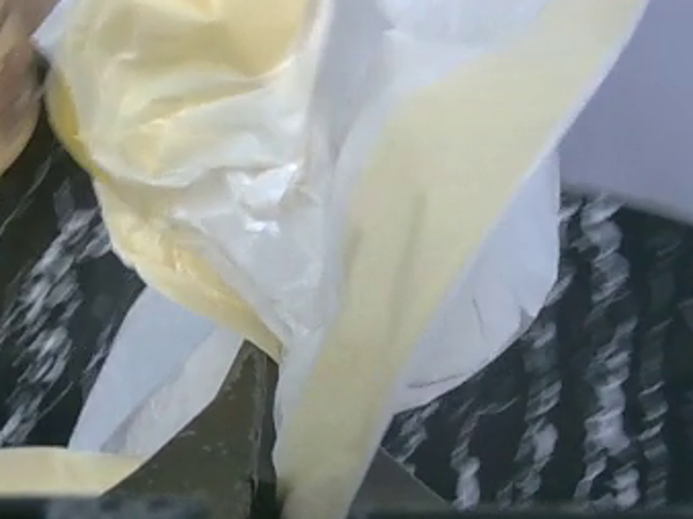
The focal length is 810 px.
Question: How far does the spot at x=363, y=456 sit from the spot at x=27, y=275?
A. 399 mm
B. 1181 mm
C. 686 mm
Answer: C

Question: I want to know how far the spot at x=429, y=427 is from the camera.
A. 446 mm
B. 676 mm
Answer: B

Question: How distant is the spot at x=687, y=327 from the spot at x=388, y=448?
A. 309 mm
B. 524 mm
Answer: A

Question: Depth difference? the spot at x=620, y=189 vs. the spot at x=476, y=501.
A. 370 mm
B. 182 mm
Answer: B

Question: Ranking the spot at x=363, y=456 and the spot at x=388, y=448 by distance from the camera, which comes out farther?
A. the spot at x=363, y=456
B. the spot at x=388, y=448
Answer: B

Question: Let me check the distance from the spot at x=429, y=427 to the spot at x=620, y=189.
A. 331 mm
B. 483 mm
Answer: A

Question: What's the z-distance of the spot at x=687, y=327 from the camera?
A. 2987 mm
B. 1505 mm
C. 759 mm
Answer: C

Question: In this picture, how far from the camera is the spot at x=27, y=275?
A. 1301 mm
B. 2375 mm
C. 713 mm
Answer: C

